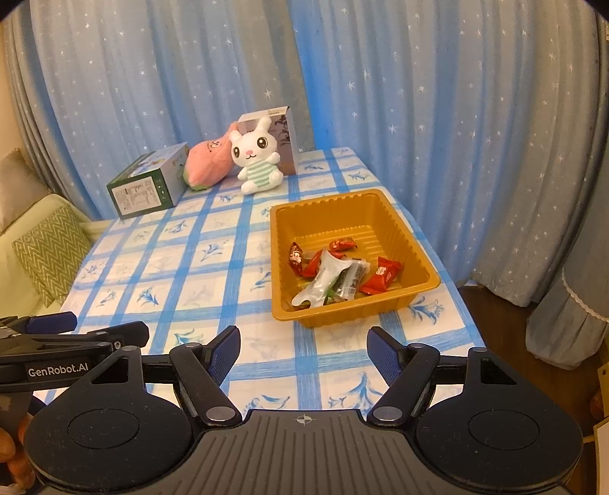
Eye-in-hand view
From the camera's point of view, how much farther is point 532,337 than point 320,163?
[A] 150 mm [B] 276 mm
A
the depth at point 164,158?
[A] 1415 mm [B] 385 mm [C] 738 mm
C
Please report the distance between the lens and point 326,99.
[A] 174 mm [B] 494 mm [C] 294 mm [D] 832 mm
D
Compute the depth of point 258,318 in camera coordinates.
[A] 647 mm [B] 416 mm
B
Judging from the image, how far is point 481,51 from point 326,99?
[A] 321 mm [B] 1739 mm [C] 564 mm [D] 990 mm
C
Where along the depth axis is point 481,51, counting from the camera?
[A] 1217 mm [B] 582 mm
B
